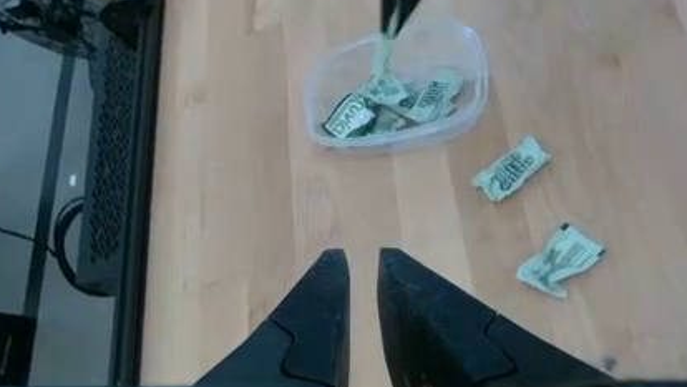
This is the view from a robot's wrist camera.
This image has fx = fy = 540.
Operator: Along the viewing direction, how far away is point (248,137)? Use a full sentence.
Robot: Point (248,137) has a depth from the camera of 52.6cm.
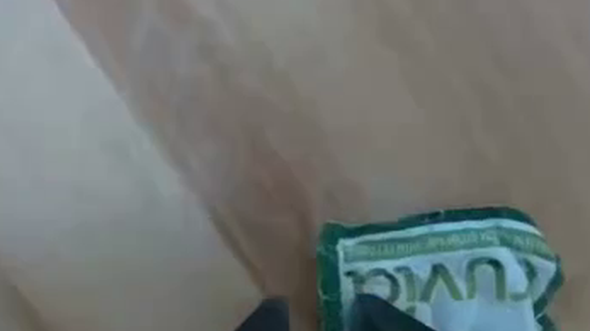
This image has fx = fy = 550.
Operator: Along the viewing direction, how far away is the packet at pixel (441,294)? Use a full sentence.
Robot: The packet at pixel (441,294) has a depth from the camera of 10.6cm.
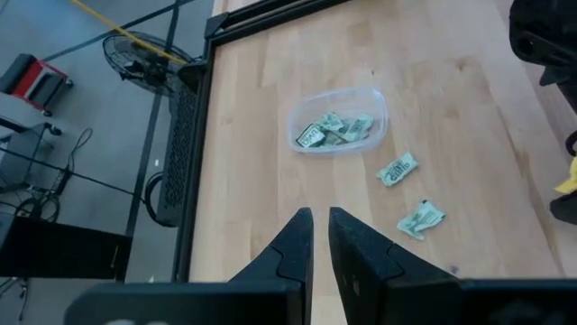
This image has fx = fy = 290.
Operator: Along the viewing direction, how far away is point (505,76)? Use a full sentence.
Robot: Point (505,76) has a depth from the camera of 40.9cm.
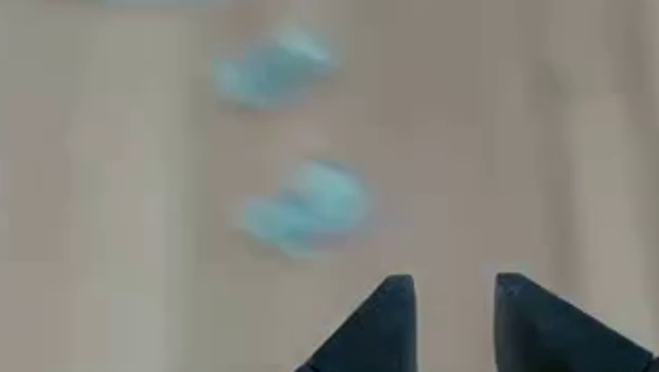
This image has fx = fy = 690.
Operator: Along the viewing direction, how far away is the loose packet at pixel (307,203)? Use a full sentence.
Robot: The loose packet at pixel (307,203) has a depth from the camera of 33.5cm.
